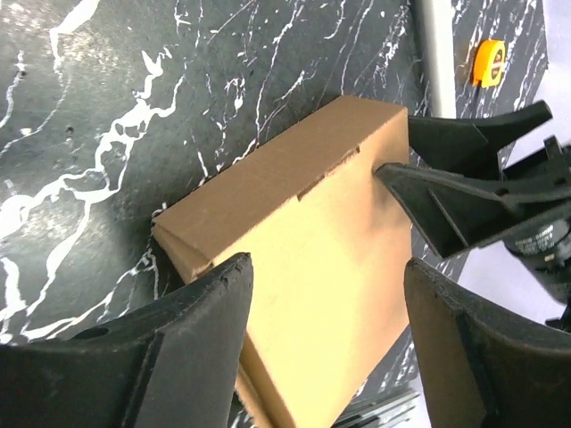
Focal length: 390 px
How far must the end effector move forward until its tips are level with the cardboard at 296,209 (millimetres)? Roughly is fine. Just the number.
64
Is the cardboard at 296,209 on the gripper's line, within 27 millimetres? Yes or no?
no
